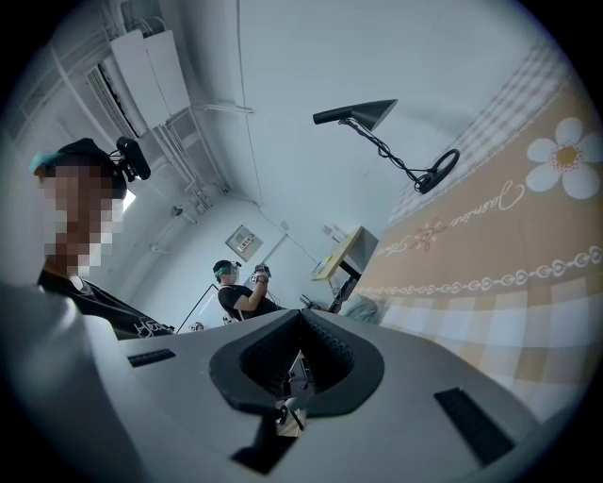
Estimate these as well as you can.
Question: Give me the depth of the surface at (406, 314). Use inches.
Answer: 8 inches

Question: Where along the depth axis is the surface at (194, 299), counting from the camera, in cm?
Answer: 200 centimeters

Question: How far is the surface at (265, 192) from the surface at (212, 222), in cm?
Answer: 132 centimeters

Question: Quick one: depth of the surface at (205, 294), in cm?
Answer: 174 centimeters

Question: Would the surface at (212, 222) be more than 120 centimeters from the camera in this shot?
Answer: yes

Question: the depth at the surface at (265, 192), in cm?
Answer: 205 centimeters

